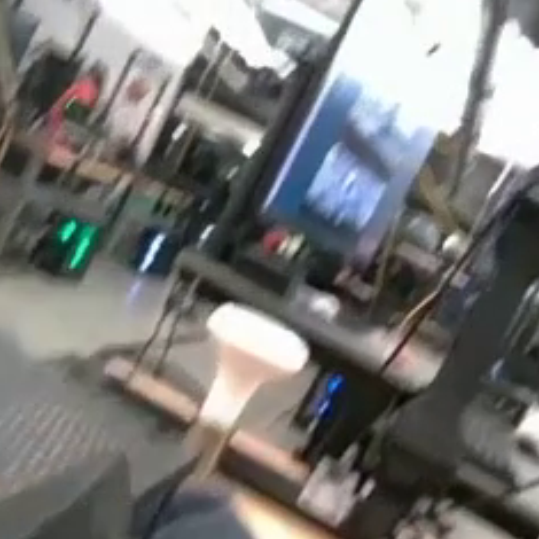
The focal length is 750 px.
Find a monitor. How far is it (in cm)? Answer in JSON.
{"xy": [363, 138], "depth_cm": 144.5}
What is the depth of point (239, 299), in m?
1.250
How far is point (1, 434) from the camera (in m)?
0.316
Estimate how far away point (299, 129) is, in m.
1.215
